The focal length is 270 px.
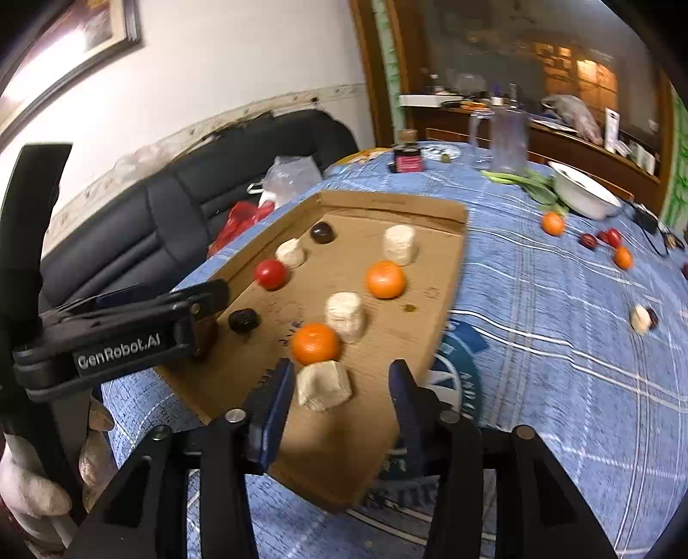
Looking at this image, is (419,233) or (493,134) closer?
(419,233)

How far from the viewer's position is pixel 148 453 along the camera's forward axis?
51 millimetres

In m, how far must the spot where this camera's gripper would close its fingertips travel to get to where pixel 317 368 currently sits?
0.029

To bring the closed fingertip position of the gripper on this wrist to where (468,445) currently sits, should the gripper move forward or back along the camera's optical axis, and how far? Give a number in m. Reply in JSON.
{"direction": "back", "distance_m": 0.070}

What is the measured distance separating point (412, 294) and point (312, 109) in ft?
4.355

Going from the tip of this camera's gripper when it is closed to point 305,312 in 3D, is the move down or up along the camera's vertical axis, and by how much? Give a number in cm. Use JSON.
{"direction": "up", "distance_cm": 2.3}

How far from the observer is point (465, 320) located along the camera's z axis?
0.196 meters

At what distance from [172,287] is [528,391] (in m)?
1.086

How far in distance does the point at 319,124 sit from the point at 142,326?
134.3 cm

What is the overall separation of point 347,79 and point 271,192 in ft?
3.756

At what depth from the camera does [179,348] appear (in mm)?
85

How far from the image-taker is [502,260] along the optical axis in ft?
0.789

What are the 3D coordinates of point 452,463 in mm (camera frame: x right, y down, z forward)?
(29, 43, 54)

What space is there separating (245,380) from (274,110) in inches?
55.96

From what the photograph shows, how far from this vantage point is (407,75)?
910 millimetres

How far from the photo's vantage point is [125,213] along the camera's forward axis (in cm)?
74.6

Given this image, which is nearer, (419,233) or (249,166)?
(419,233)

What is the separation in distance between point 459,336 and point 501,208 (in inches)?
9.97

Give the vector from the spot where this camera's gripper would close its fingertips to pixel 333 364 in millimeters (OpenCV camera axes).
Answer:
(-5, 5, 28)

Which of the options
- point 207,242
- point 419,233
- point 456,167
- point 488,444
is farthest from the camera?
point 207,242

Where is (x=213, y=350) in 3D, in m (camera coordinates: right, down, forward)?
(-0.113, 0.048, 0.214)

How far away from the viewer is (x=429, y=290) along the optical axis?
0.227 meters

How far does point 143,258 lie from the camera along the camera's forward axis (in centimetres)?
82.3

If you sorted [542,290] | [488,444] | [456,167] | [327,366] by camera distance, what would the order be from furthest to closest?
[456,167]
[542,290]
[327,366]
[488,444]

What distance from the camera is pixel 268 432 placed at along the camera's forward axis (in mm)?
72

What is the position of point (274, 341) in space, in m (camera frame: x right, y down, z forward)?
(-0.054, 0.036, 0.211)

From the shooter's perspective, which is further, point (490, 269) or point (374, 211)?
point (374, 211)
